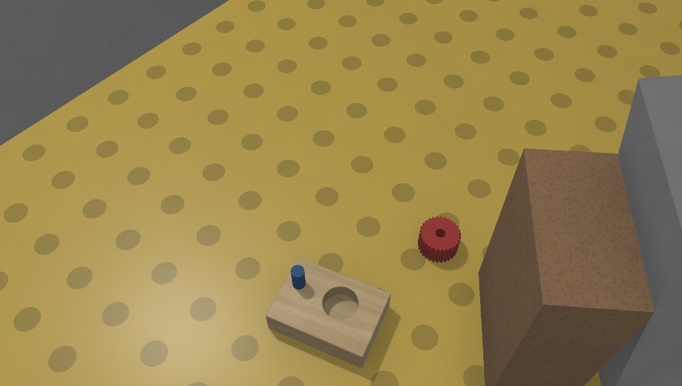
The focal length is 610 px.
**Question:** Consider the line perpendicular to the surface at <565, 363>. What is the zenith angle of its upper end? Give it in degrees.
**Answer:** 90

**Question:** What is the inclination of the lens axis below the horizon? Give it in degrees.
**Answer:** 54

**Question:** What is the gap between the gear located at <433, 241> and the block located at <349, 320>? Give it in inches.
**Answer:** 2.2

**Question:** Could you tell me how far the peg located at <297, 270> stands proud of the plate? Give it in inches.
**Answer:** 0.8

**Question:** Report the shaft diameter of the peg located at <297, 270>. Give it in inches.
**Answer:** 0.4

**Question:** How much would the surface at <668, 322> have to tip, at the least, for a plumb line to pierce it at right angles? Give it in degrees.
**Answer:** 90

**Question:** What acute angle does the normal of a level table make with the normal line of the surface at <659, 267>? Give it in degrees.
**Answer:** 80

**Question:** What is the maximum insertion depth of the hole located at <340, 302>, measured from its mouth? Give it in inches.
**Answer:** 0.6

